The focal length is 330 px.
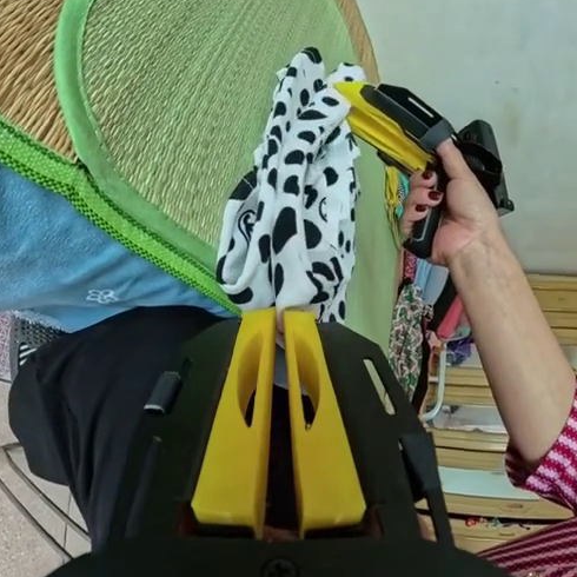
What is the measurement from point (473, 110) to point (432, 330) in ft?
3.740

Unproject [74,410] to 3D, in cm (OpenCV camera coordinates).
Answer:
(-19.5, 10.6, 24.8)

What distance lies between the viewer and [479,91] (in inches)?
43.11

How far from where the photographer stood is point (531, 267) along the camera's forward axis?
206.3 cm

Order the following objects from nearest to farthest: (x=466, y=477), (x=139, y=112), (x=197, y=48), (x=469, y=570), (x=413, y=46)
(x=469, y=570), (x=139, y=112), (x=197, y=48), (x=413, y=46), (x=466, y=477)

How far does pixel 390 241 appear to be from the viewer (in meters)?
1.289

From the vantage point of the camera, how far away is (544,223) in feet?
5.378

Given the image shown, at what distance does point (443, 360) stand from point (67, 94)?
2172 millimetres

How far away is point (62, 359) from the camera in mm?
275

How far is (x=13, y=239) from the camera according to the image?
0.151m

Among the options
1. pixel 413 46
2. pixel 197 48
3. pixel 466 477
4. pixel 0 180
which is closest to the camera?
pixel 0 180

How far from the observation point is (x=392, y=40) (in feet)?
3.314

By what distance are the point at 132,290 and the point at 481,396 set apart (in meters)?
2.282

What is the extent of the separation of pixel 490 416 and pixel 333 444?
2.363 meters

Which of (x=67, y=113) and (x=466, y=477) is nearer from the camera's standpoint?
(x=67, y=113)

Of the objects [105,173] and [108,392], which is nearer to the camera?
[105,173]

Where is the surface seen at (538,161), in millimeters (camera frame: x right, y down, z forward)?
(1216, -649, 1292)

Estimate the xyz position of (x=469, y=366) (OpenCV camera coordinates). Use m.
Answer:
(1.242, 0.508, 2.019)

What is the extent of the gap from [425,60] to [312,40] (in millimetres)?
845

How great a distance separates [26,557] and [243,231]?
1.031 m

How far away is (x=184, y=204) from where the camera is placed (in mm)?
225

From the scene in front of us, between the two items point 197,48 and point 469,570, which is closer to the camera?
point 469,570

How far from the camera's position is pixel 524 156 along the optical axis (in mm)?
1299
